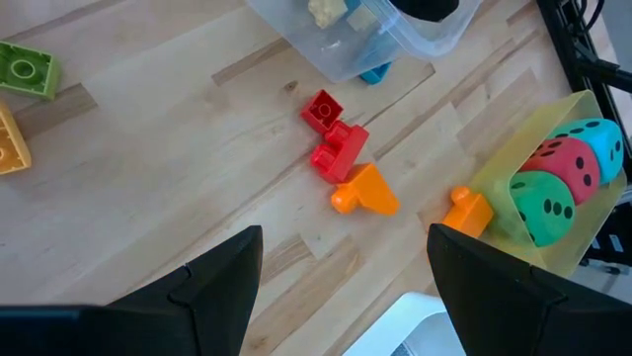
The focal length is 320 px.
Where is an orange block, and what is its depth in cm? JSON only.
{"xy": [365, 191], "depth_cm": 34.2}
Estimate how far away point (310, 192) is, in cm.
34.8
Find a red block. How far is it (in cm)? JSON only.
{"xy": [334, 154], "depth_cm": 33.5}
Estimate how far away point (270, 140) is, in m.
0.33
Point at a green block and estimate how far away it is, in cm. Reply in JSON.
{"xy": [30, 67], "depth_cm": 23.5}
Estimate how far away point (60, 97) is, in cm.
25.6
